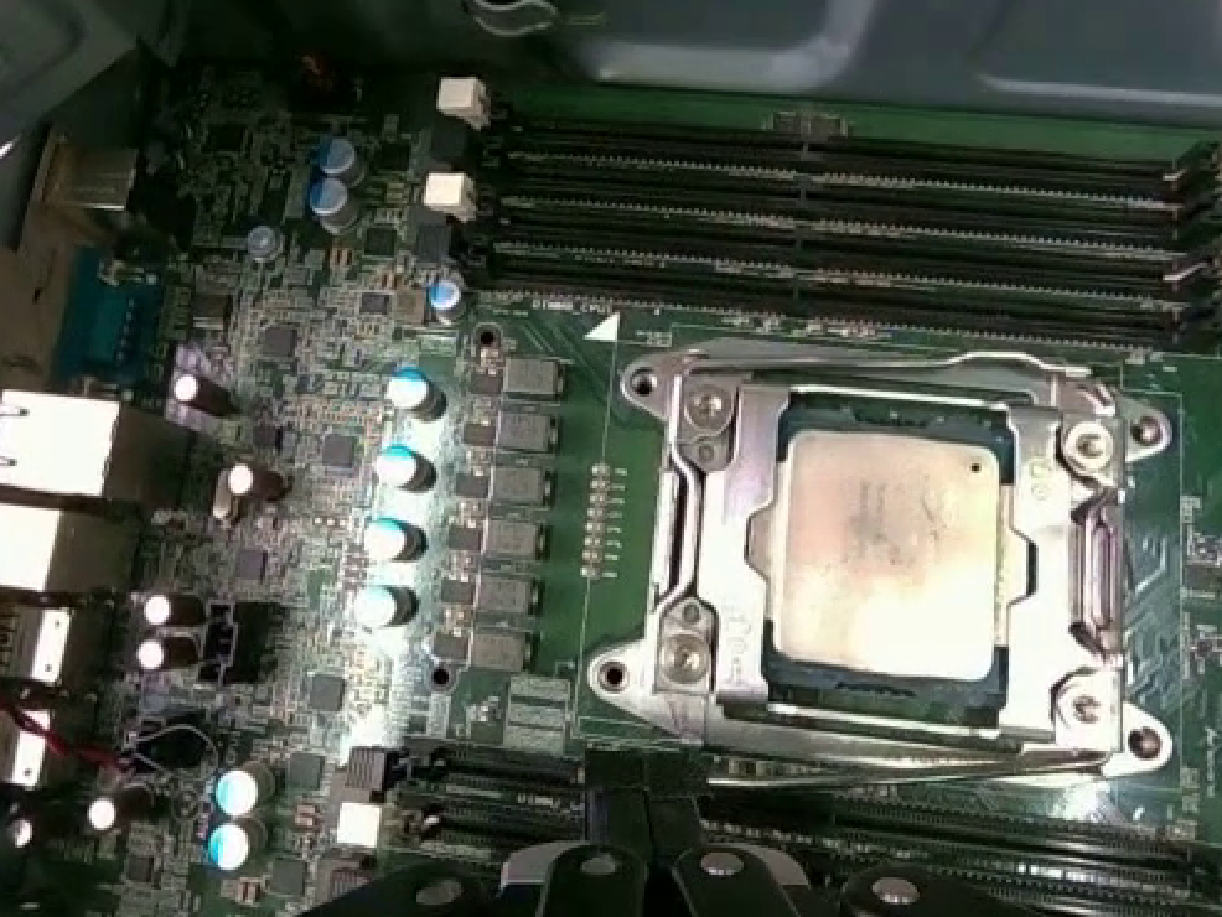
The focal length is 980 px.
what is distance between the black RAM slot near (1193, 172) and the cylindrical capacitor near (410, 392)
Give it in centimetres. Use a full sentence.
Measured point to point, the black RAM slot near (1193, 172) and the cylindrical capacitor near (410, 392) are 15.4 centimetres apart.
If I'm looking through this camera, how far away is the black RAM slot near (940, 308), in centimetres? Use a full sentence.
Along the camera's viewing axis, the black RAM slot near (940, 308) is 18.8 centimetres out.
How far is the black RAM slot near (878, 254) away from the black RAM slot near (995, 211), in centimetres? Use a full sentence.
Between the black RAM slot near (878, 254) and the black RAM slot near (995, 211), the distance is 2.4 centimetres.
